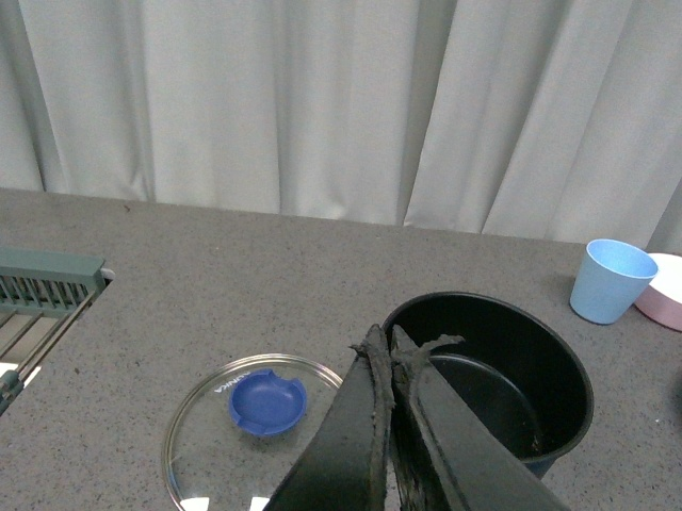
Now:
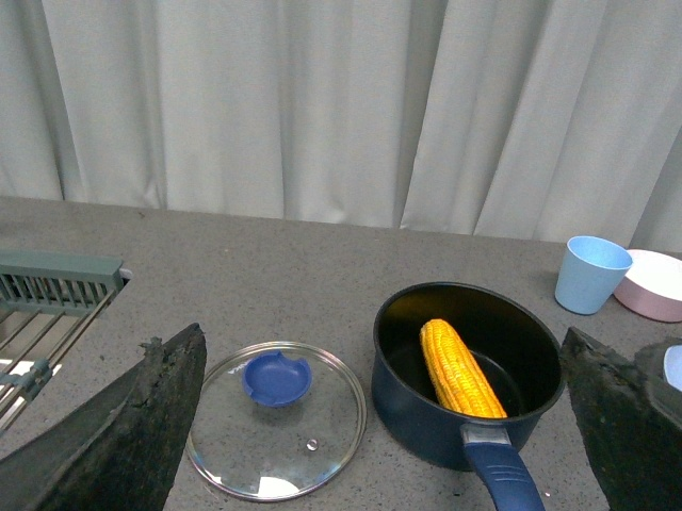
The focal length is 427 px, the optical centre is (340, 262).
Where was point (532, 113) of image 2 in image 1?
[550, 104]
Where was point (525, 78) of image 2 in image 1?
[545, 65]
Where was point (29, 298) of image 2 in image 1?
[4, 298]
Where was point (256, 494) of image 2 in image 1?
out of view
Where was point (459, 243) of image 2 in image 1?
[467, 242]
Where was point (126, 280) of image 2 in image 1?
[108, 281]
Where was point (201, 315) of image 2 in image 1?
[188, 322]
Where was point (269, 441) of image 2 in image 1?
[258, 471]
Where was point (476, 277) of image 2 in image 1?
[485, 281]
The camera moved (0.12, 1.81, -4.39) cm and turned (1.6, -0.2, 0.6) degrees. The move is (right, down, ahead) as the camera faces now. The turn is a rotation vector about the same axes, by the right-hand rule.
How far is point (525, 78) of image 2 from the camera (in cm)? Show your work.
Same point in image 1: (545, 65)
Lens distortion: small
Corrected for the turn = (545, 65) rotated by (-1.6, 0.2, -0.6) degrees = (542, 77)
Disparity in x = 542 - 525 = 17 px
Pixels from centre = 542 - 340 = 202 px
Depth = (focal length × move right - pixels from centre × move ahead) / disparity = (427 × 0.12 - 202 × (-4.39)) / 17 = (51.24 - (-886.78)) / 17 = 938.02 / 17 = 55.2 cm
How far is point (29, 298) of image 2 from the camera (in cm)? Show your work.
Same point in image 1: (4, 298)
Lens distortion: small
Corrected for the turn = (4, 298) rotated by (-1.6, 0.2, -0.6) degrees = (6, 313)
Disparity in x = 6 - 29 = -23 px
Pixels from centre = 6 - 340 = -334 px
Depth = (focal length × move right - pixels from centre × move ahead) / disparity = (427 × 0.12 - (-334) × (-4.39)) / (-23) = (51.24 - 1466.26) / (-23) = -1415.02 / (-23) = 61.5 cm
